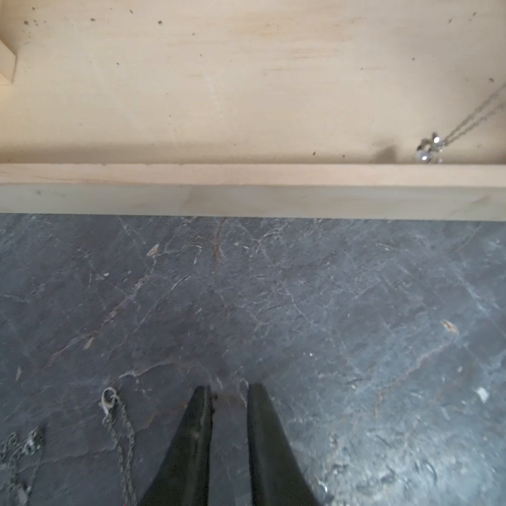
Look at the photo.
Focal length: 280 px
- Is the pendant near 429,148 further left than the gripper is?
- No
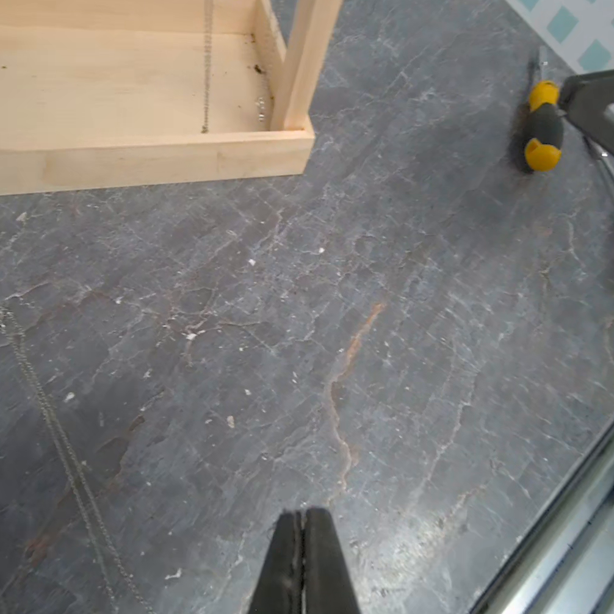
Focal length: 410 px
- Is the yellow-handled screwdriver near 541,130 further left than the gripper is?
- No
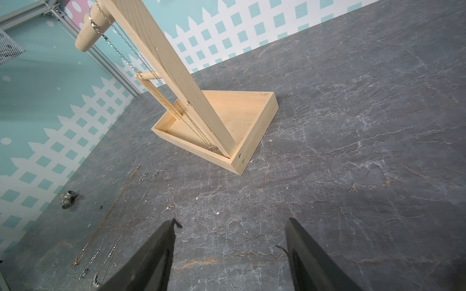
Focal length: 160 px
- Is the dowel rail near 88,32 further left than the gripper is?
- Yes
